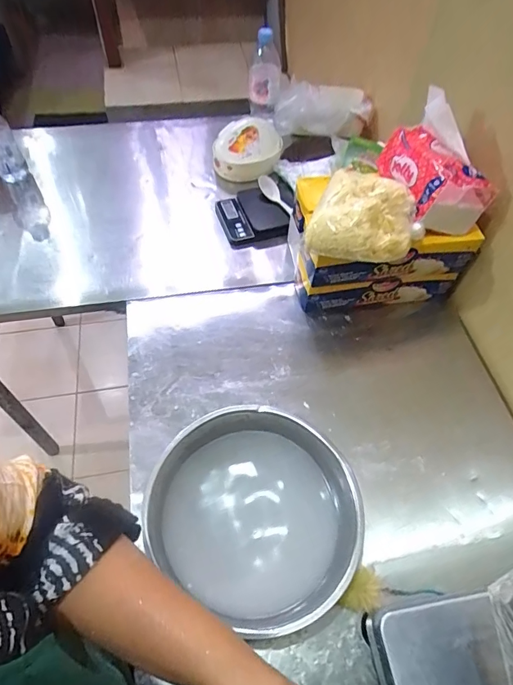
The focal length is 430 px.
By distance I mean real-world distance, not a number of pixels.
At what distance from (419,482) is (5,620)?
1.834 feet

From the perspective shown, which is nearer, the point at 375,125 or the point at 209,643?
the point at 209,643

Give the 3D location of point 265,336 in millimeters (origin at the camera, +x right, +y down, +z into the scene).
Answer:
(16, -10, 760)

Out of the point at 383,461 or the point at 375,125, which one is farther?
the point at 375,125

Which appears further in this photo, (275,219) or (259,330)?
(275,219)

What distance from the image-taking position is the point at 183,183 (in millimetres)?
1044

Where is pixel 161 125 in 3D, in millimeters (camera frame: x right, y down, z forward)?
(-253, -575, 1153)

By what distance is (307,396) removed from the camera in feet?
2.305

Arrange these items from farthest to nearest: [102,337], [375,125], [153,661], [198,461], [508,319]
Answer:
[102,337] > [375,125] > [508,319] > [198,461] > [153,661]

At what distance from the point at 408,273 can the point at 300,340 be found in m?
0.216

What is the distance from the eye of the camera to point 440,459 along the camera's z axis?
2.137 feet

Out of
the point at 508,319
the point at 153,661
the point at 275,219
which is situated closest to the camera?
the point at 153,661

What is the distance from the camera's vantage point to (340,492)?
584 mm

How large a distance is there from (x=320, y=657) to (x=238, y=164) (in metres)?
0.918

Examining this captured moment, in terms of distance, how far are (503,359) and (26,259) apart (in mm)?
881

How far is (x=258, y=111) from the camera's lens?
107.2 centimetres

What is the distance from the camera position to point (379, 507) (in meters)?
0.636

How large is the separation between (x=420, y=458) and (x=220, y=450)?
298 millimetres

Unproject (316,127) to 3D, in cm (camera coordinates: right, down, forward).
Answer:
(14.6, -52.5, 106.1)

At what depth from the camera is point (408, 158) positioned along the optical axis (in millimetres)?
688

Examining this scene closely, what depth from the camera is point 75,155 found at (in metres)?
1.025

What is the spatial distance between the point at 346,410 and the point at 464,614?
29.7cm

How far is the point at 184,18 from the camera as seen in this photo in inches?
91.94
